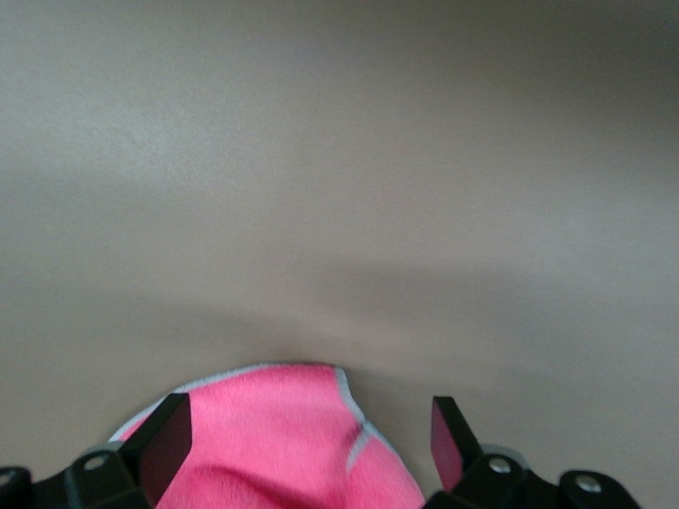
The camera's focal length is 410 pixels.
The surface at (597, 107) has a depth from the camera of 24.3 centimeters.
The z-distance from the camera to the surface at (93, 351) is 25.3 centimeters.
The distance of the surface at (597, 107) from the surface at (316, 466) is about 28.1 centimeters.
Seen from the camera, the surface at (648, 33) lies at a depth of 23.9 centimeters.
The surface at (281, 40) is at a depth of 23.5 centimeters.
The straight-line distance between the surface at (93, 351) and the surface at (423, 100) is 25.3 centimeters.
